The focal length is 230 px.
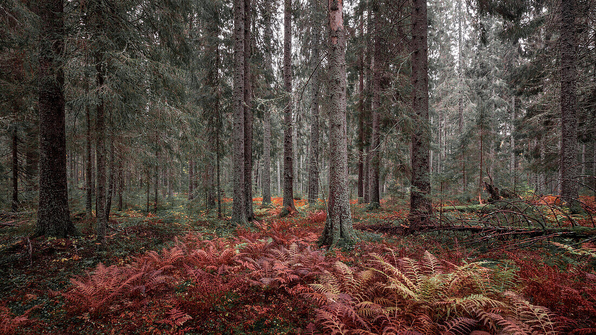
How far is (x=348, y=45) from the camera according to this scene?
1313 centimetres

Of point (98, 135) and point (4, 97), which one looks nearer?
point (98, 135)

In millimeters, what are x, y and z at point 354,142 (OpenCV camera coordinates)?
(4202, -1850, 17141)

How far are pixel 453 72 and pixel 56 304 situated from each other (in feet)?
98.7

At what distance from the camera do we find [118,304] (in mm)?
3506

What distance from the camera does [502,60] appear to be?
71.3ft

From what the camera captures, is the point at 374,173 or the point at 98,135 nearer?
the point at 98,135

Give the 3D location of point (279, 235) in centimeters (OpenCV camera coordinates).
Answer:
(-53, 199, 674)

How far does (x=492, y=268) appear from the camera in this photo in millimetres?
3682

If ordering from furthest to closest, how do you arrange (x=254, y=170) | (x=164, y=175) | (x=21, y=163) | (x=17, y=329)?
(x=254, y=170)
(x=164, y=175)
(x=21, y=163)
(x=17, y=329)

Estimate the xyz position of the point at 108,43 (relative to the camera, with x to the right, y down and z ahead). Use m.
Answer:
(-4.76, -3.11, 5.79)

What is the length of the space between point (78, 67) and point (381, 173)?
508 inches

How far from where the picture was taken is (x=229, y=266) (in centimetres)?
455

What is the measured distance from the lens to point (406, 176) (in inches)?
501

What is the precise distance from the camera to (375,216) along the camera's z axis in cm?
980

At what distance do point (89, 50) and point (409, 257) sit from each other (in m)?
8.46

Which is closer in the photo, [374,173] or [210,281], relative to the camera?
[210,281]

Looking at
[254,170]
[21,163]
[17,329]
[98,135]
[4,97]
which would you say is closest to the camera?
[17,329]

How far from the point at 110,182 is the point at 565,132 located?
17644 millimetres

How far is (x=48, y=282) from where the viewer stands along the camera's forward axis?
4648mm

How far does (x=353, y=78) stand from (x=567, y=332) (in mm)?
14825

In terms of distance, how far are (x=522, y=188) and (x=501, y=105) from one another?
20.4 m

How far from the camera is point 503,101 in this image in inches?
871
